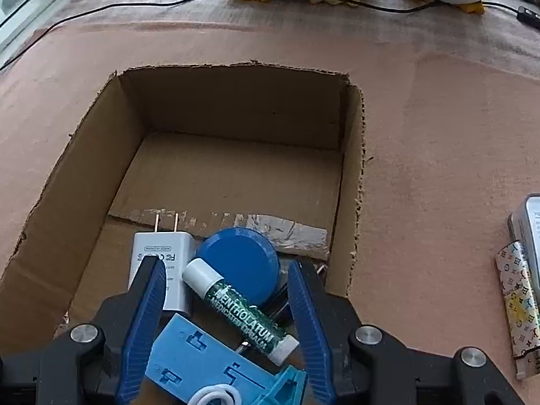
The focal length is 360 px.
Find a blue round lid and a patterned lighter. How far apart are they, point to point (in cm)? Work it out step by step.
Blue round lid: pixel (241, 256), depth ~ 19.4 cm
Patterned lighter: pixel (510, 277), depth ~ 15.5 cm
Difference across the image ~ 15.8 cm
Depth difference = 19.4 - 15.5 = 3.9 cm
Distance = sqrt(difference across the image**2 + depth difference**2) = sqrt(15.8**2 + 3.9**2) = 16.3 cm
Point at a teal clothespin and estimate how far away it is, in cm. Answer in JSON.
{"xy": [280, 404], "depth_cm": 14.1}
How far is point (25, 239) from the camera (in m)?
0.183
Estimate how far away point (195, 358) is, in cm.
16.0
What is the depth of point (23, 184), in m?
0.291
